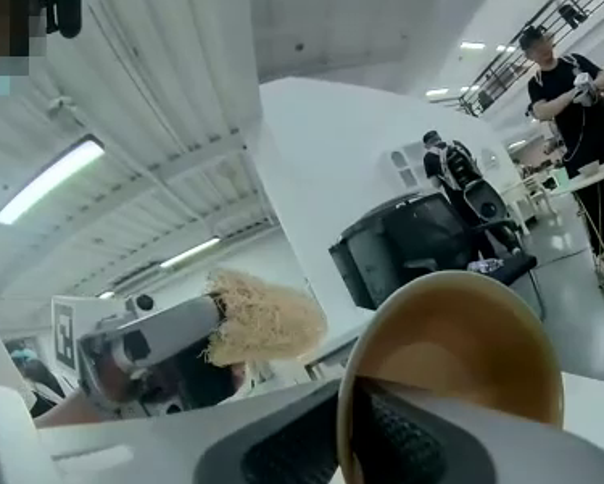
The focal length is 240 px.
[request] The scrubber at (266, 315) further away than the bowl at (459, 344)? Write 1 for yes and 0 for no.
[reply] 1
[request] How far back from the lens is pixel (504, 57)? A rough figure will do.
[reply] 12 ft
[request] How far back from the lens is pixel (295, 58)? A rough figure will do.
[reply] 17 ft
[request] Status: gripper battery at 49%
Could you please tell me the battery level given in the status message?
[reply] The gripper battery is at 49%.
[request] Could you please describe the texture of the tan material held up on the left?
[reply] Rough and fibrous
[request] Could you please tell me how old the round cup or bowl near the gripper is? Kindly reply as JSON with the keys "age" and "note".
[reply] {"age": null, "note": "The age can't be told from the photo."}
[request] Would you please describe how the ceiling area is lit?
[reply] Bright, white strip lights
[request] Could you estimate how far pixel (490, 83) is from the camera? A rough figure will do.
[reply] 15 ft
